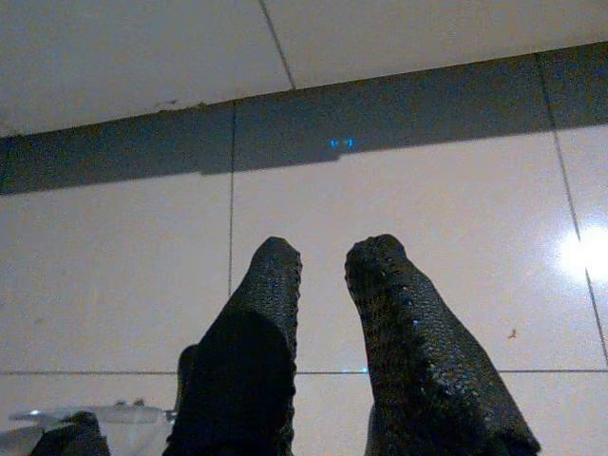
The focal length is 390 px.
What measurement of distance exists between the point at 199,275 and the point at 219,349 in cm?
66.1

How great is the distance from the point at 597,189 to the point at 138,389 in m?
0.821

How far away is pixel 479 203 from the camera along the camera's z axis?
0.630 m

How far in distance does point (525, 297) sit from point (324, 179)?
0.374 m

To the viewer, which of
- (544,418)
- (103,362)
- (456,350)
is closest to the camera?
(456,350)

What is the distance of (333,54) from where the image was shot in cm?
59.5

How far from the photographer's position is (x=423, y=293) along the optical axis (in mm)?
70

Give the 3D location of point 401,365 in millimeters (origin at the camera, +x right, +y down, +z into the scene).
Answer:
(16, 24, 64)

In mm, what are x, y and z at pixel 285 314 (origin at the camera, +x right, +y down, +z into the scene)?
(-3, 17, 70)

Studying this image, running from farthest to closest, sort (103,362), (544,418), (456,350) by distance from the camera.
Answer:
(103,362) → (544,418) → (456,350)

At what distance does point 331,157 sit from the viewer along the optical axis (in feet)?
2.291

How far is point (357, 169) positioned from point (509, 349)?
14.56 inches

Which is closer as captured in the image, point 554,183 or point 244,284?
point 244,284

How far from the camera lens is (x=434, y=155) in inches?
26.12

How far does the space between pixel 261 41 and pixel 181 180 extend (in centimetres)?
32.1

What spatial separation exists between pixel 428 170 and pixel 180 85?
1.474 ft

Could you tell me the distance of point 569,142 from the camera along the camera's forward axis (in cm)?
63.2

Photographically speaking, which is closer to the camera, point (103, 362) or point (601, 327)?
point (601, 327)

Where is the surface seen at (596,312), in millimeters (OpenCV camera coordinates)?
(430, 132, 563)

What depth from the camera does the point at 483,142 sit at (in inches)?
25.65

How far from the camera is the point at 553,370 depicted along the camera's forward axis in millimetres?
547

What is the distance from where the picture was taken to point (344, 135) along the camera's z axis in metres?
0.704

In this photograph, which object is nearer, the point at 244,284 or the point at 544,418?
the point at 244,284
